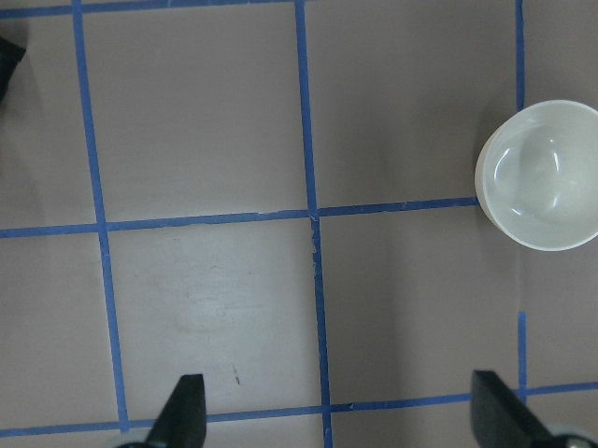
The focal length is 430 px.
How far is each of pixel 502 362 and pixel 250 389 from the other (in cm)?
29.4

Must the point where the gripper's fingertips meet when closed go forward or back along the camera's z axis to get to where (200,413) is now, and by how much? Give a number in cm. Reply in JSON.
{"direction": "back", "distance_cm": 2.1}

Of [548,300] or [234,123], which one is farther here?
[548,300]

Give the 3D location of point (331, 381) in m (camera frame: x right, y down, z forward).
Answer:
(0.032, 0.182, 0.498)

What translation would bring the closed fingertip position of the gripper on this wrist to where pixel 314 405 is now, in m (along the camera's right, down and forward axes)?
(0.001, 0.153, 0.340)

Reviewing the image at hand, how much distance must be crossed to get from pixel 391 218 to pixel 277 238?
128 mm

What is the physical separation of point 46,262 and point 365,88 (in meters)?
0.394

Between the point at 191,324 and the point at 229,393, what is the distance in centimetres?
9.2

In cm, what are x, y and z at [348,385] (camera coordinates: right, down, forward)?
(5.2, 18.7, 49.9)

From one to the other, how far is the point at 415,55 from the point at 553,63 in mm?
153

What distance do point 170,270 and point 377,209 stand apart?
9.34 inches

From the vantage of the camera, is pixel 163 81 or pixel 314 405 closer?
pixel 163 81

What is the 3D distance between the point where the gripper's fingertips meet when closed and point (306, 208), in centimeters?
32.2

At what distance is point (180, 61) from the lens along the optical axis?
1.479 ft

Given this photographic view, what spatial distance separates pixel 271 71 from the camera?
17.94 inches

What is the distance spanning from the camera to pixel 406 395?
0.504 meters

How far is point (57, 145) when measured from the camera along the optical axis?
45.5 centimetres

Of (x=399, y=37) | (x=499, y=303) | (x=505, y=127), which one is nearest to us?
(x=505, y=127)

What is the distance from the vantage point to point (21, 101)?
44.8cm

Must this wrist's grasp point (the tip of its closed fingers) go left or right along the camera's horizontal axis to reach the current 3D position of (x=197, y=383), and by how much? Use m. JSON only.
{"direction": "left", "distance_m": 0.046}

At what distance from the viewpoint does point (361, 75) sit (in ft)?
1.509

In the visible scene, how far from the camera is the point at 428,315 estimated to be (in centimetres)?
49.4

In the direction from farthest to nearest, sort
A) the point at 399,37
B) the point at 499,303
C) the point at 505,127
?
the point at 499,303 > the point at 399,37 > the point at 505,127

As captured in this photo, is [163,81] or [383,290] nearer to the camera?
[163,81]

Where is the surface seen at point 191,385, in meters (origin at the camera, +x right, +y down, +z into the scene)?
(-0.035, 0.051, 0.135)

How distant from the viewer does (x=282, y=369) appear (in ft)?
1.621

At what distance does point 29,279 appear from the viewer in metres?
0.471
